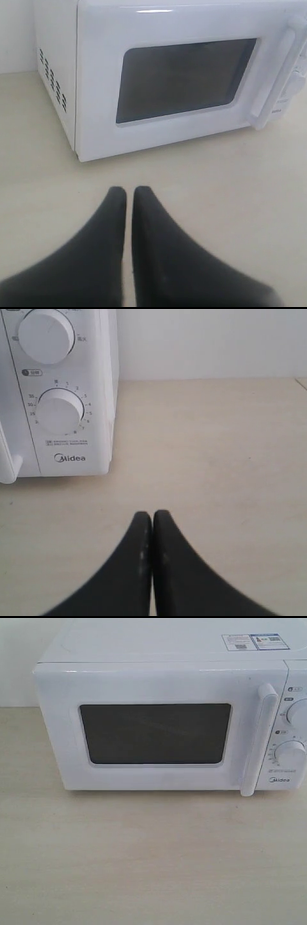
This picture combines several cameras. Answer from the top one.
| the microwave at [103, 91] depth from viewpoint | 42.5 centimeters |
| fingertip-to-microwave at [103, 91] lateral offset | 4.3 centimeters to the left |
